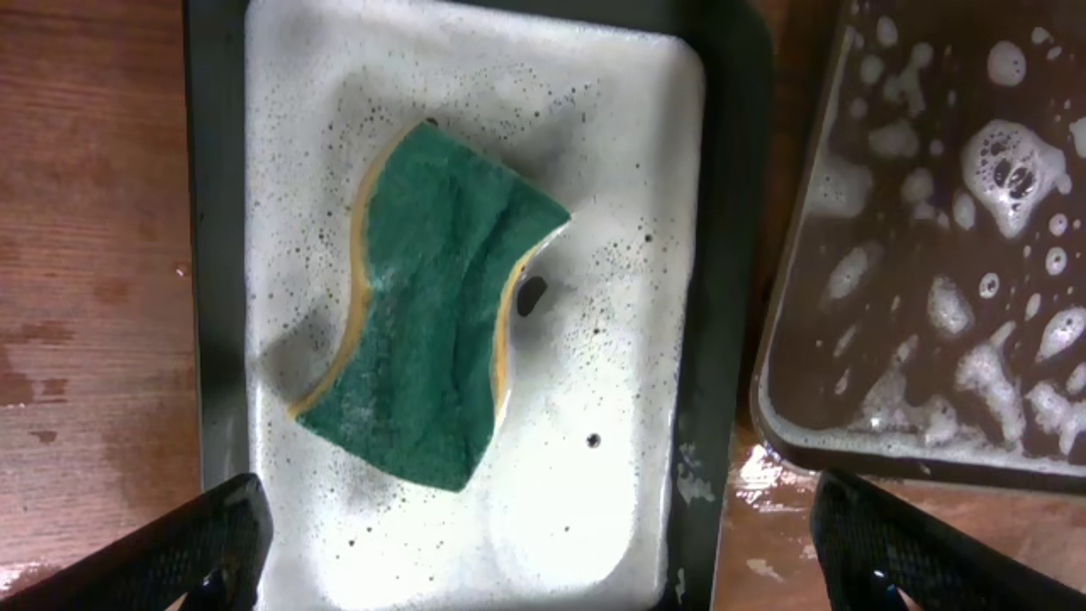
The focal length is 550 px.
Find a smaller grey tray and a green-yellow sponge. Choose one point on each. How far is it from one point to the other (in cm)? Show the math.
Smaller grey tray: pixel (218, 255), depth ≈ 18.2 cm
Green-yellow sponge: pixel (433, 323), depth ≈ 18.7 cm
Difference across the image ≈ 7.5 cm
Depth difference = 18.7 − 18.2 = 0.5 cm
Total distance = √(difference across the image² + depth difference²) = √(7.5² + 0.5²) = 7.5 cm
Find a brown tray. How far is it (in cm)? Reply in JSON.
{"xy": [917, 255], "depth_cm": 27.3}
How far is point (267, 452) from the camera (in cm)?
20.4
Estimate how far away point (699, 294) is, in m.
0.234
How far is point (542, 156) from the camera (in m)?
0.214
